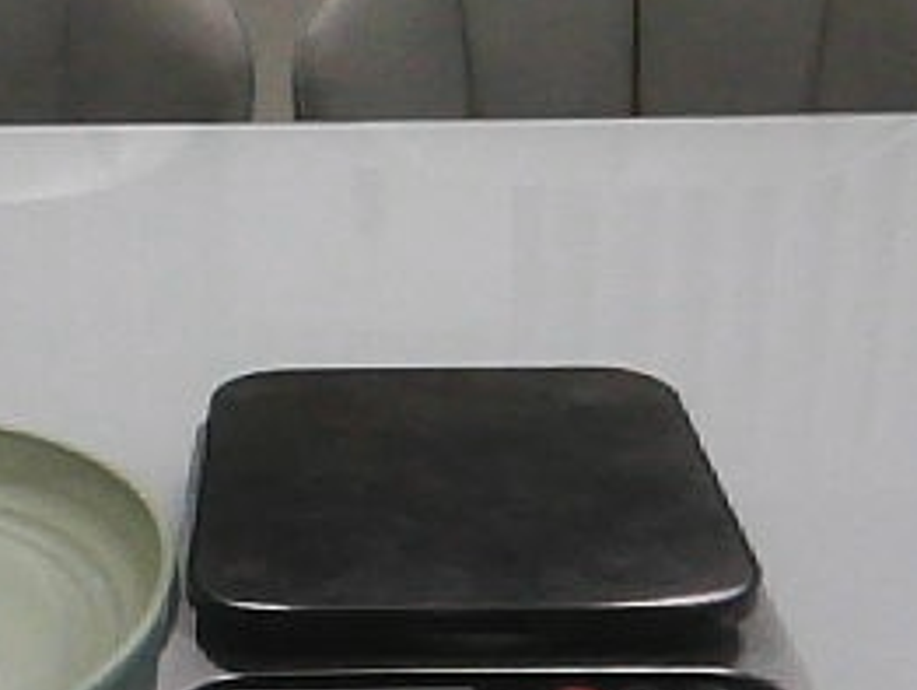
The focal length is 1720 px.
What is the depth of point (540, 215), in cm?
81.4
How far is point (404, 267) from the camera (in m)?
0.747
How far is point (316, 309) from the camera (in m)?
0.696
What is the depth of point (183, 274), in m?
0.739
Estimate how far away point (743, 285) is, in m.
0.713
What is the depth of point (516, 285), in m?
0.722
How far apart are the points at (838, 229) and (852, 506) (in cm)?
28.8
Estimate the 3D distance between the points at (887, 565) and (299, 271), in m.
0.324
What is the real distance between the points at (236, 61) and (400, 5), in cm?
12.4
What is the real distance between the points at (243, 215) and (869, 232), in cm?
28.9
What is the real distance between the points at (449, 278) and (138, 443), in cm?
20.4
